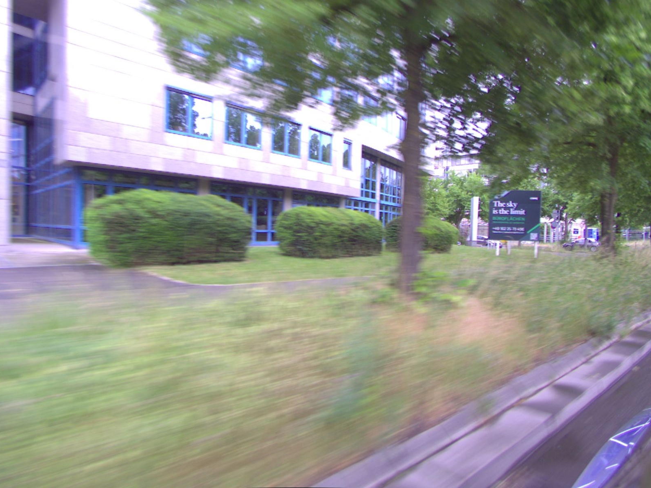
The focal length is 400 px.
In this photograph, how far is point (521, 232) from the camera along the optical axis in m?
25.3

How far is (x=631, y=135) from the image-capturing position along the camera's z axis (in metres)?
9.58

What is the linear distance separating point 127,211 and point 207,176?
8.85m

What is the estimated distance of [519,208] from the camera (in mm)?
25207

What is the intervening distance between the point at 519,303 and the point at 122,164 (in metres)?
14.7

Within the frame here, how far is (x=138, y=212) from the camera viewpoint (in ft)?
34.6

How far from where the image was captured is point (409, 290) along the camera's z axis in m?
5.03

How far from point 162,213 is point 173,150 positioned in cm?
686

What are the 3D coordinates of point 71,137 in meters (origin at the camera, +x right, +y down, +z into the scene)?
(-9.22, -3.72, 14.03)

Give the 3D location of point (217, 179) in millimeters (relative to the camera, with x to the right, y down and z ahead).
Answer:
(-5388, -3069, 19717)

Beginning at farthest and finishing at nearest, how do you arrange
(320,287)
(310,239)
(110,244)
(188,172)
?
(188,172)
(310,239)
(110,244)
(320,287)

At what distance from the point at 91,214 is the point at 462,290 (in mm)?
10004

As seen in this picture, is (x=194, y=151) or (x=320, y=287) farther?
(x=194, y=151)

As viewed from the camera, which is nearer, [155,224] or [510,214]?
[155,224]

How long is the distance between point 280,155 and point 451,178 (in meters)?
47.7

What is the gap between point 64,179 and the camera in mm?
16500

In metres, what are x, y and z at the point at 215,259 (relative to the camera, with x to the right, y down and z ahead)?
(-3.53, 0.49, 12.75)

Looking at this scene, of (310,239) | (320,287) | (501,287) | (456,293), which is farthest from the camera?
(310,239)

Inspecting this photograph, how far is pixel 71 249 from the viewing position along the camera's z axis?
14.6 m

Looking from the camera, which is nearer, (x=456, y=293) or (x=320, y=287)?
(x=456, y=293)

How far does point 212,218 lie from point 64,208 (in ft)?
29.6

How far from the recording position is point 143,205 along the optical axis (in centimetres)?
1080

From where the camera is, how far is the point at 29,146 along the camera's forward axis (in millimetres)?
22358
